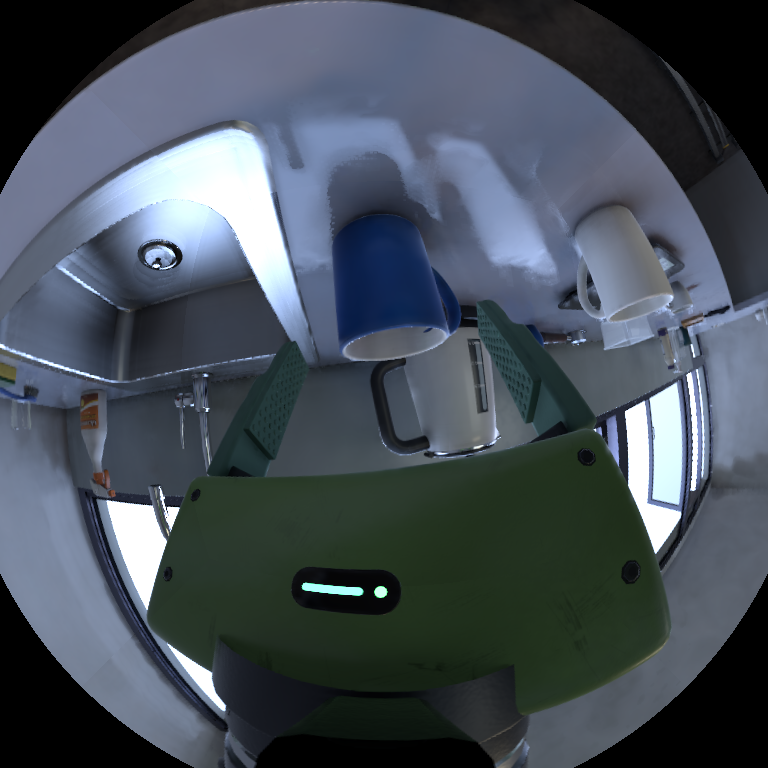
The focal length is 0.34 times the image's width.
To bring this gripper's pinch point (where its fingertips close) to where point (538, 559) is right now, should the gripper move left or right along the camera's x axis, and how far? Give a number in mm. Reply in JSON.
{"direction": "right", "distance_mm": 22}

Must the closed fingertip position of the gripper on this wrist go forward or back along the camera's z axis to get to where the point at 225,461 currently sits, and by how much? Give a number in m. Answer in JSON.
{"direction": "back", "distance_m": 0.065}

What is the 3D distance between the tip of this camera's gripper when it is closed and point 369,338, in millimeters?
76

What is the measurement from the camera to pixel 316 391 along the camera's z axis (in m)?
0.588

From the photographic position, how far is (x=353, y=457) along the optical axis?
1.891 ft

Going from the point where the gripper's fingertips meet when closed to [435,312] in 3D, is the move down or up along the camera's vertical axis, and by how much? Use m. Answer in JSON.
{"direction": "up", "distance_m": 0.018}

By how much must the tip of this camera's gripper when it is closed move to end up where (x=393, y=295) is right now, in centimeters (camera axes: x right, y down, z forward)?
(0.4, -2.6, 0.4)

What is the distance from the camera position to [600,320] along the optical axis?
1.656 feet

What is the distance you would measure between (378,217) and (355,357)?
0.109 m

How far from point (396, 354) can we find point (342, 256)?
0.307 feet

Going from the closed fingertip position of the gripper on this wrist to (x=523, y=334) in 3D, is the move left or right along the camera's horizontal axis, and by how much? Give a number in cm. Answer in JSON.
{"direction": "right", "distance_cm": 5.6}

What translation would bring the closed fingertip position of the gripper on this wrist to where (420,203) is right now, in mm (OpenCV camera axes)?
(25, -105, 12)

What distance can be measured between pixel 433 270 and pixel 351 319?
10.7cm

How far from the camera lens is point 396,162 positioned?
0.116 metres

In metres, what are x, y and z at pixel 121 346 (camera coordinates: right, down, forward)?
(-0.602, -0.086, 0.368)

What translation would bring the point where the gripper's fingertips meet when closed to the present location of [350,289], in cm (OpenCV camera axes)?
(-2.3, -3.4, 1.4)

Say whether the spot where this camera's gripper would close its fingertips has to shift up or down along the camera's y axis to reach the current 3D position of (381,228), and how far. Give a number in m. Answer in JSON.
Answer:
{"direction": "up", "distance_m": 0.081}

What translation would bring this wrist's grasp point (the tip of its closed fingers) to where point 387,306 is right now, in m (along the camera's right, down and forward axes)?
(0.001, -0.018, 0.003)

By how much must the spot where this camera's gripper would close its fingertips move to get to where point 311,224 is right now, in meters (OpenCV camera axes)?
(-0.055, -0.092, 0.018)

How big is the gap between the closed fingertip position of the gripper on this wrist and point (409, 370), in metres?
0.268
